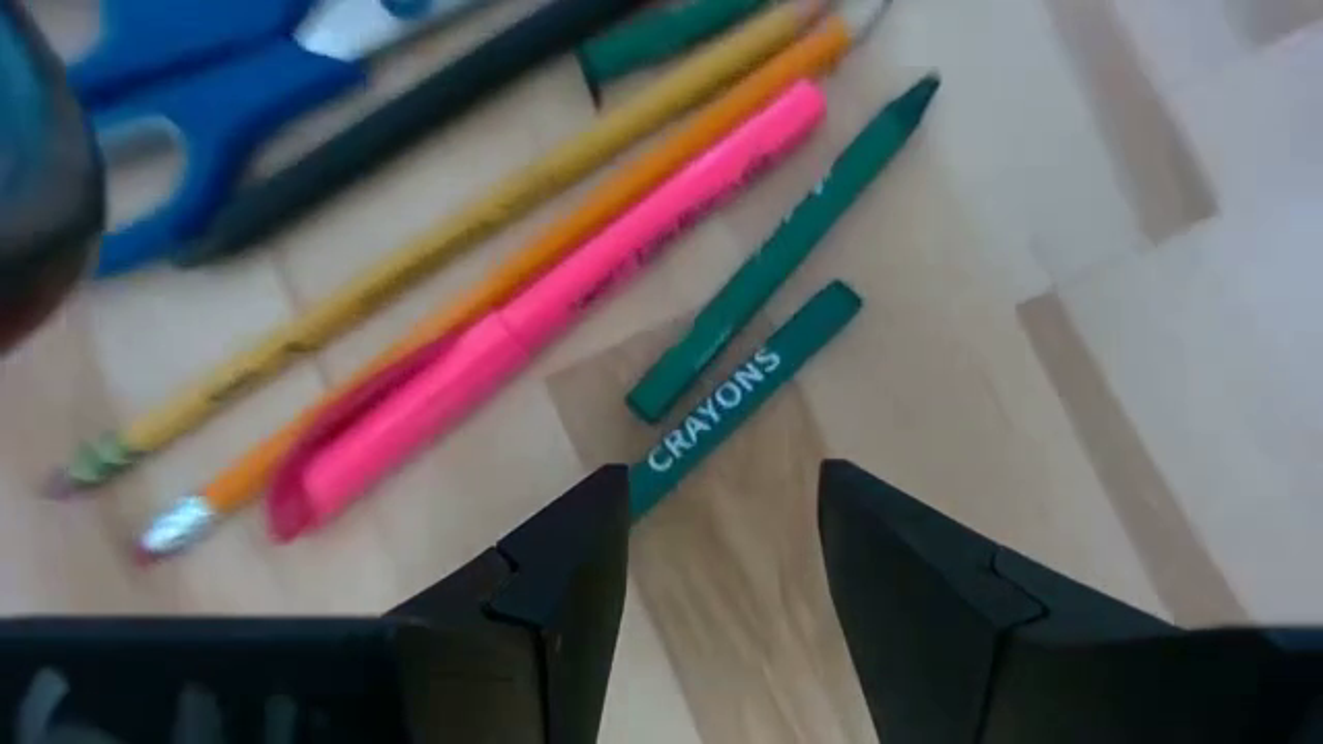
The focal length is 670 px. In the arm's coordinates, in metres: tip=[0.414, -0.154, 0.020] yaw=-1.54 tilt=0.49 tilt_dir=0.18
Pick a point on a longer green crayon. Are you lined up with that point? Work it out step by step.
Longer green crayon: pixel (782, 244)
Spot straight below the gripper: (727, 491)
Error right in the picture ≈ 0.010 m
Error up in the picture ≈ 0.047 m
Picture right, in the arm's axes = (cos(yaw), sin(yaw)) = (cos(-1.54), sin(-1.54)) = (0.031, -1.000)
Picture up, in the arm's axes = (-sin(yaw), cos(yaw)) = (1.000, 0.031)
Move = error right × picture right + error up × picture up = 0.010 × (0.031, -1.000) + 0.047 × (1.000, 0.031) = (0.047, -0.009) m
Target = tip + move = (0.414, -0.154) + (0.047, -0.009) = (0.461, -0.163) m
Length of the move = √(0.047² + (-0.009)²) = 0.048 m
Lined up (within 0.02 m)? 0.048 ≥ 0.02, so no
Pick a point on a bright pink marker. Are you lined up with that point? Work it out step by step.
Bright pink marker: pixel (550, 311)
Spot straight below the gripper: (727, 491)
Error right in the picture ≈ -0.034 m
Error up in the picture ≈ 0.034 m
Picture right, in the arm's axes = (cos(yaw), sin(yaw)) = (cos(-1.54), sin(-1.54)) = (0.031, -1.000)
Picture up, in the arm's axes = (-sin(yaw), cos(yaw)) = (1.000, 0.031)
Move = error right × picture right + error up × picture up = -0.034 × (0.031, -1.000) + 0.034 × (1.000, 0.031) = (0.033, 0.035) m
Target = tip + move = (0.414, -0.154) + (0.033, 0.035) = (0.447, -0.119) m
Length of the move = √(0.033² + 0.035²) = 0.048 m
Lined up (within 0.02 m)? 0.048 ≥ 0.02, so no
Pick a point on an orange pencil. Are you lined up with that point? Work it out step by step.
Orange pencil: pixel (526, 261)
Spot straight below the gripper: (727, 491)
Error right in the picture ≈ -0.040 m
Error up in the picture ≈ 0.045 m
Picture right, in the arm's axes = (cos(yaw), sin(yaw)) = (cos(-1.54), sin(-1.54)) = (0.031, -1.000)
Picture up, in the arm's axes = (-sin(yaw), cos(yaw)) = (1.000, 0.031)
Move = error right × picture right + error up × picture up = -0.040 × (0.031, -1.000) + 0.045 × (1.000, 0.031) = (0.044, 0.041) m
Target = tip + move = (0.414, -0.154) + (0.044, 0.041) = (0.458, -0.113) m
Length of the move = √(0.044² + 0.041²) = 0.060 m
Lined up (within 0.02 m)? 0.060 ≥ 0.02, so no
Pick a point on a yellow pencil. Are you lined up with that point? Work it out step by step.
Yellow pencil: pixel (447, 236)
Spot straight below the gripper: (727, 491)
Error right in the picture ≈ -0.056 m
Error up in the picture ≈ 0.051 m
Picture right, in the arm's axes = (cos(yaw), sin(yaw)) = (cos(-1.54), sin(-1.54)) = (0.031, -1.000)
Picture up, in the arm's axes = (-sin(yaw), cos(yaw)) = (1.000, 0.031)
Move = error right × picture right + error up × picture up = -0.056 × (0.031, -1.000) + 0.051 × (1.000, 0.031) = (0.049, 0.058) m
Target = tip + move = (0.414, -0.154) + (0.049, 0.058) = (0.463, -0.096) m
Length of the move = √(0.049² + 0.058²) = 0.076 m
Lined up (within 0.02 m)? 0.076 ≥ 0.02, so no
